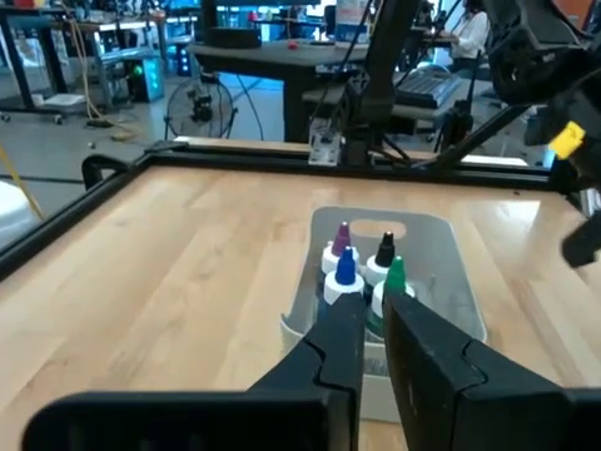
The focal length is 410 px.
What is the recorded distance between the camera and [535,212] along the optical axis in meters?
0.601

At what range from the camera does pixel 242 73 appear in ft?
3.743

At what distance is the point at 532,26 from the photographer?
334 millimetres

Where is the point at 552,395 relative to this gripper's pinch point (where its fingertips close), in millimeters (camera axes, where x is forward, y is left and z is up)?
(-72, -5, 4)

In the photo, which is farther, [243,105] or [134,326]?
[243,105]

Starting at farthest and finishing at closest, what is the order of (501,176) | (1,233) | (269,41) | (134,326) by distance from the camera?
(269,41)
(1,233)
(501,176)
(134,326)

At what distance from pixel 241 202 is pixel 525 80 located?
402 millimetres

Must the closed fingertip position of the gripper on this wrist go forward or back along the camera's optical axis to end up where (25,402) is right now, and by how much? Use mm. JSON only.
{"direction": "forward", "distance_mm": 198}

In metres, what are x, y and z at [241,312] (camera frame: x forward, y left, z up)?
(0.395, 0.056, -0.084)

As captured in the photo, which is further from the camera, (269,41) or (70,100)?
(70,100)

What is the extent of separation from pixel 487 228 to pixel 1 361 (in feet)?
1.814

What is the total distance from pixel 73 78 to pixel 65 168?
5.948 feet

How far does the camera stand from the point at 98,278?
1.445ft

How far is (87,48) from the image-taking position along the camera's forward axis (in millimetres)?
3957

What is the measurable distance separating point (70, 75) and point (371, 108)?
174.32 inches

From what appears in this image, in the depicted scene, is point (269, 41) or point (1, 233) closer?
point (1, 233)

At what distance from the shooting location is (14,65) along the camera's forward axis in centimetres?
369.0

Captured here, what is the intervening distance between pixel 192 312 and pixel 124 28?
4.614 meters

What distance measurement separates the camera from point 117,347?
1.161 feet

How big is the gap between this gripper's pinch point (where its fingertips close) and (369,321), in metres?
0.168

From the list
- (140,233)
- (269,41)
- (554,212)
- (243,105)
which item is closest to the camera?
(140,233)

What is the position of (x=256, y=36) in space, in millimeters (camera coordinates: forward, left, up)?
(1183, 126, 543)

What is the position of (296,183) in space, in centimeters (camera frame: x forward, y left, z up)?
(67.6, 0.6, 6.9)

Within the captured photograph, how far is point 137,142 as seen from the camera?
132.26 inches

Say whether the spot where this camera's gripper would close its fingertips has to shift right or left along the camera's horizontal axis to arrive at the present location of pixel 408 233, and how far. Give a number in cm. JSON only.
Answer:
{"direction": "right", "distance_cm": 9.2}

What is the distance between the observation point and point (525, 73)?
333 mm

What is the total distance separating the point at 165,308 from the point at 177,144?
45.8cm
